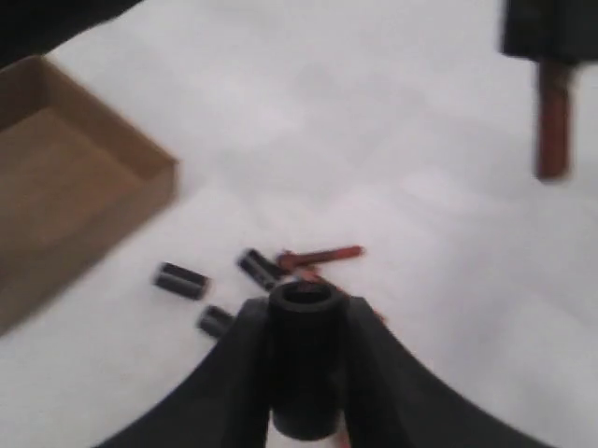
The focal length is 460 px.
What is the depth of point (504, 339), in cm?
35.8
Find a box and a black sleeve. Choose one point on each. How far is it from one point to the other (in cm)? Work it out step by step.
Box: pixel (64, 188), depth ≈ 35.3 cm
Black sleeve: pixel (305, 365), depth ≈ 10.2 cm
Offset across the image ≈ 18.5 cm
Depth offset = 35.3 - 10.2 = 25.1 cm
Distance = √(offset across the image² + depth offset²) = √(18.5² + 25.1²) = 31.2 cm
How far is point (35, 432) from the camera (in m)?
0.255
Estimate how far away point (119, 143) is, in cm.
36.7
